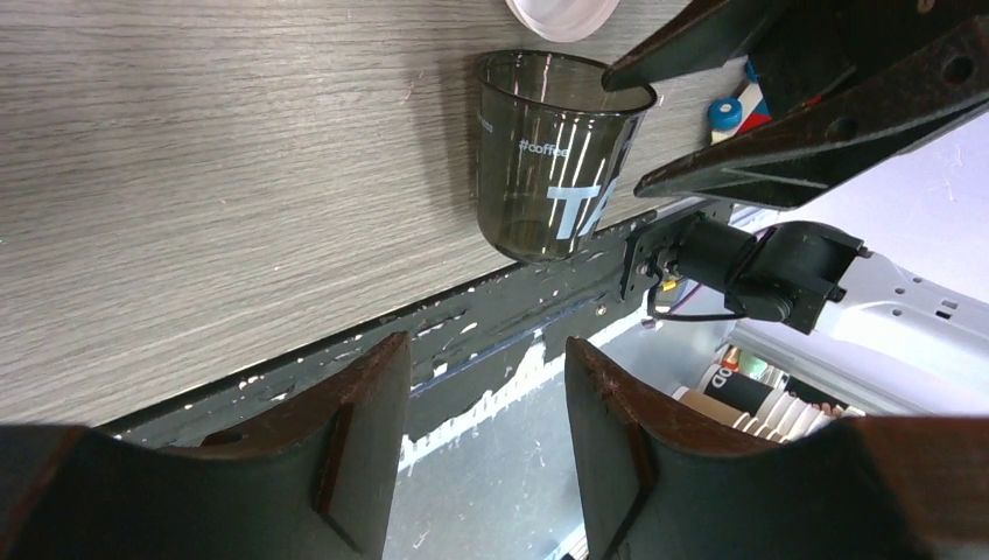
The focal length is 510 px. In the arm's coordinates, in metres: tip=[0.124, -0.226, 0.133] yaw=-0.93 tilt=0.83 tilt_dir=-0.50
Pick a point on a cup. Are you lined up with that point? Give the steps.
Cup: at (558, 123)
Going straight down, the gripper lands at: (295, 220)
Offset right in the image: about 0.087 m
Offset up in the image: about 0.040 m
Image right, in the arm's axes = (cos(yaw), sin(yaw)) = (cos(-0.93), sin(-0.93)) = (0.598, -0.802)
Image up, in the arm's axes = (-sin(yaw), cos(yaw)) = (0.802, 0.598)
Move = offset right * image right + offset up * image up = 0.087 * (0.598, -0.802) + 0.040 * (0.802, 0.598) = (0.084, -0.046) m
Target = tip + move = (0.124, -0.226) + (0.084, -0.046) = (0.208, -0.272) m
Length of the move = sqrt(0.084^2 + (-0.046)^2) = 0.096 m
Lined up (within 0.02 m)? 0.096 >= 0.02, so no
